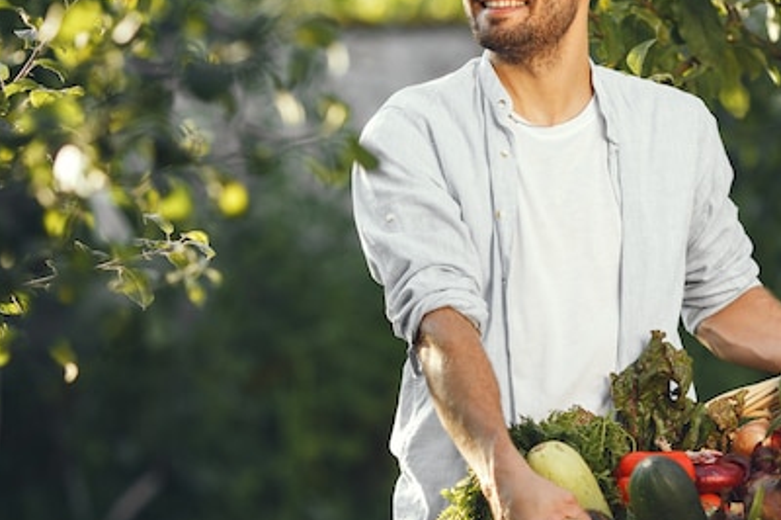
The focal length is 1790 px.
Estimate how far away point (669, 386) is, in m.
2.582
